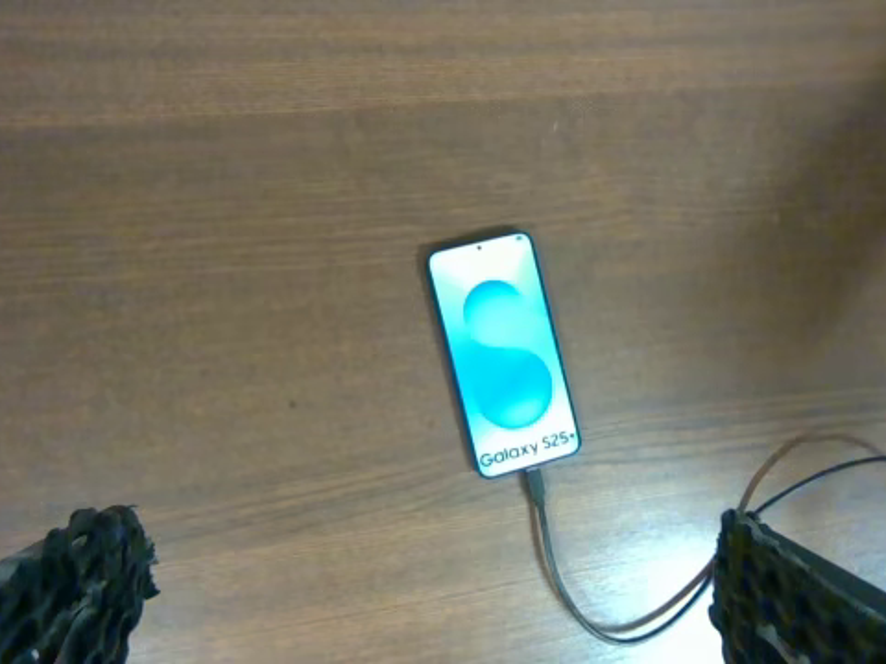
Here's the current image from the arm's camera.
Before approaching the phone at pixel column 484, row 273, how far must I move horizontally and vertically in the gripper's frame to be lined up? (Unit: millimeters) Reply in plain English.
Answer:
The in-plane displacement from the gripper axis to the phone at pixel column 484, row 273 amounts to 28 millimeters to the right and 70 millimeters down.
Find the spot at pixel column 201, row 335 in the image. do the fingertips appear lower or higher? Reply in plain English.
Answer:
The fingertips are lower in the image.
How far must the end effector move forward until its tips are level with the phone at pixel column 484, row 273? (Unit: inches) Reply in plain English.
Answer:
The phone at pixel column 484, row 273 lies ahead of the gripper tips, along the gripper axis, by 12.3 inches.
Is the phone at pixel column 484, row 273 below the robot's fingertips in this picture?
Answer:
No.
